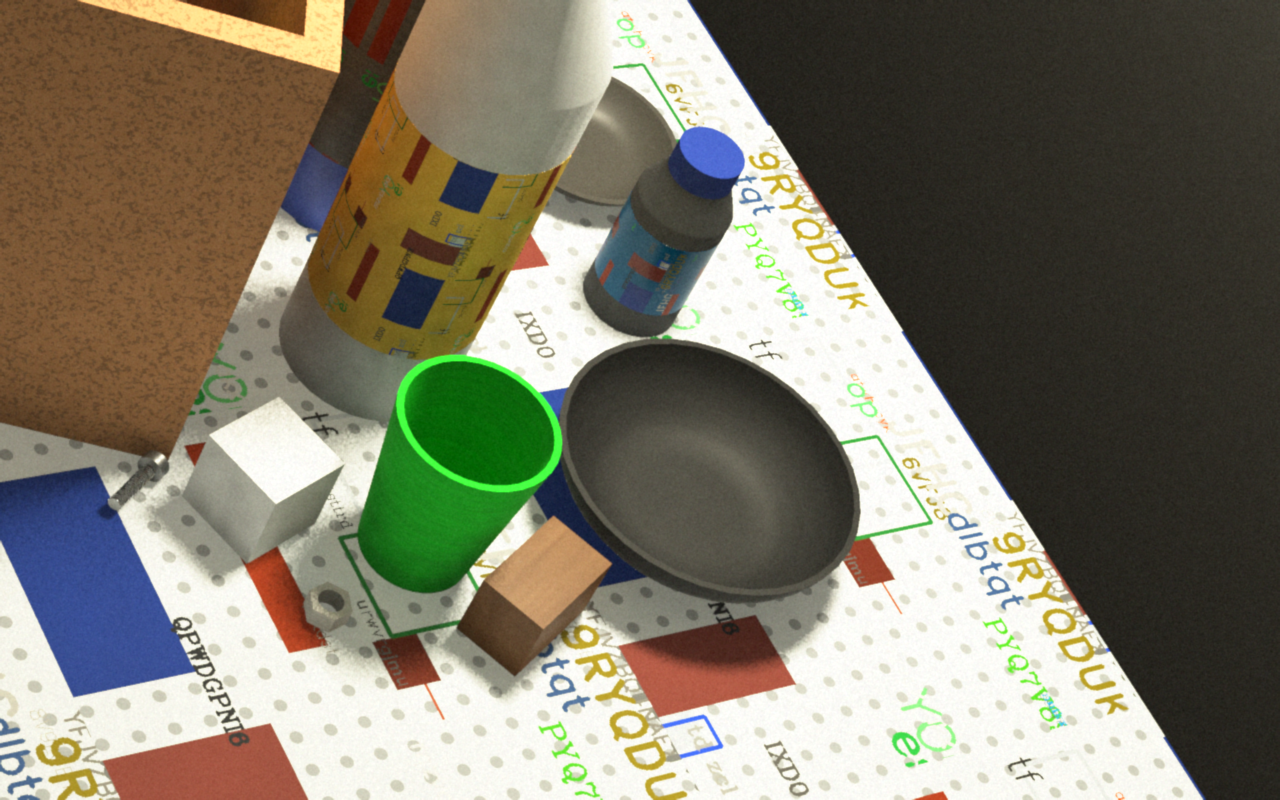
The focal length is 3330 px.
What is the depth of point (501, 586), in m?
1.29
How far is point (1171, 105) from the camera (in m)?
1.71
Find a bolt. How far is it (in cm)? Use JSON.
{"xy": [146, 472], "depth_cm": 129.0}
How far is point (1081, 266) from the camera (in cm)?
178.7
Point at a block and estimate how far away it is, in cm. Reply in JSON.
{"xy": [533, 595], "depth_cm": 129.2}
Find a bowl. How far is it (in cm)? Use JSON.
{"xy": [707, 471], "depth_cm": 141.2}
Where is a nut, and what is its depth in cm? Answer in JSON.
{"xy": [332, 599], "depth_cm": 129.0}
